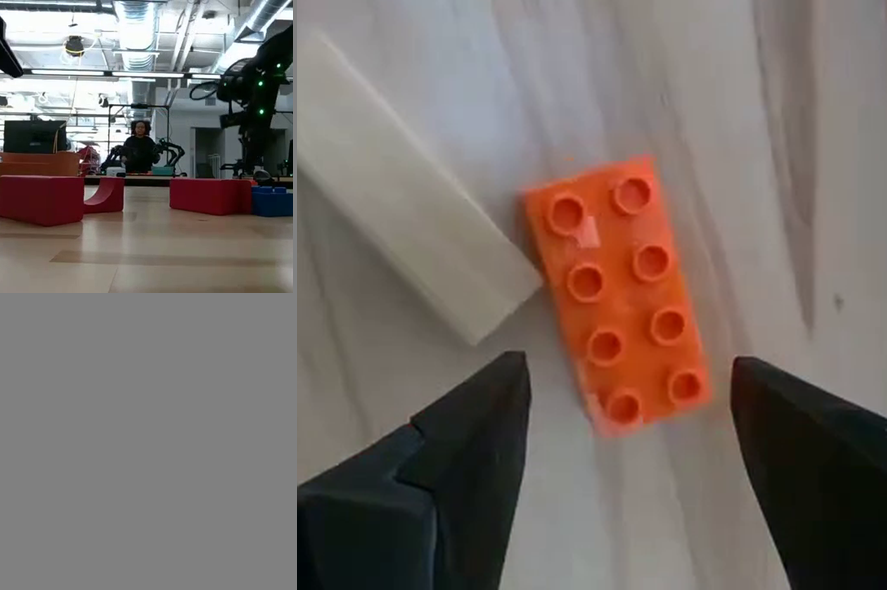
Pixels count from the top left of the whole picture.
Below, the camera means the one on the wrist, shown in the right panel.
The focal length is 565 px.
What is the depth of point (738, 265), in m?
0.163
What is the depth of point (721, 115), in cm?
15.6
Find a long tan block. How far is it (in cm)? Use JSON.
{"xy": [393, 212], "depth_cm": 13.4}
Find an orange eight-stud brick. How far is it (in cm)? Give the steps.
Location: (617, 296)
Endpoints: (583, 172), (657, 419)
Apparent size = √((657 − 583)² + (419 − 172)²) = 258 px
Actual size ≈ 6.3 cm
Distance = focal length × actual size / apparent size = 565 × 6.3 / 258 = 13.8 cm
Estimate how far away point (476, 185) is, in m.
0.146
